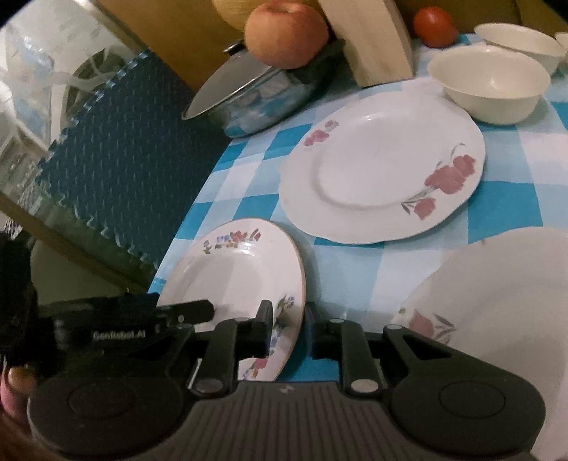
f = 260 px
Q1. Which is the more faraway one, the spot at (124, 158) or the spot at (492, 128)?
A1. spot at (124, 158)

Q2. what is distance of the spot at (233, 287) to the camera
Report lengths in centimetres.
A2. 19.8

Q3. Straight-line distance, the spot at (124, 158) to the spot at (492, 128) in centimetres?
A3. 70.5

